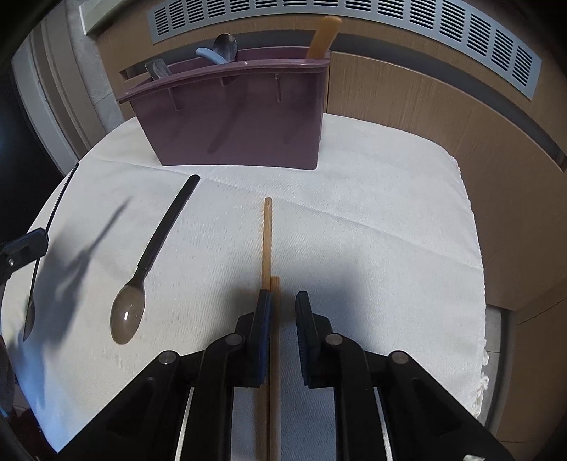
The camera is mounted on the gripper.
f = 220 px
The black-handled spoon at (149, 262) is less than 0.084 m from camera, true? No
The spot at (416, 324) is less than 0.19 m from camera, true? Yes
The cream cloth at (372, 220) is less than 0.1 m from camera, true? No
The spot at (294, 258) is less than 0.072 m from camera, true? No
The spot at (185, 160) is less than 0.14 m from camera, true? No
